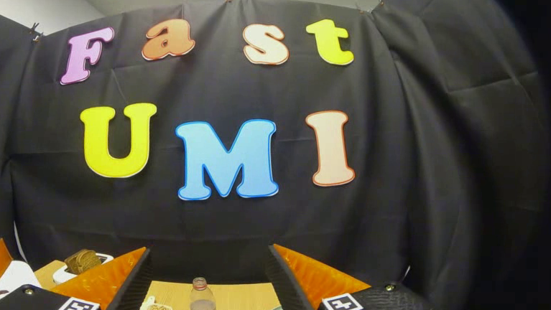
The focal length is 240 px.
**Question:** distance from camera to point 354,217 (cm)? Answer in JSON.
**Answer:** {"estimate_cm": 84.3}

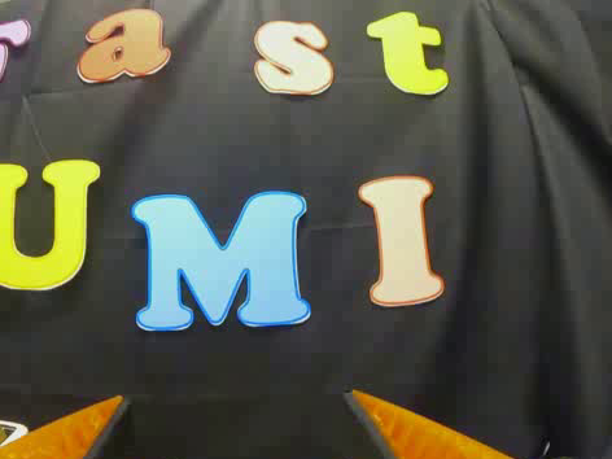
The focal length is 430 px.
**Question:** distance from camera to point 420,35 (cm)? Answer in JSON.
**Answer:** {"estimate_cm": 102.0}

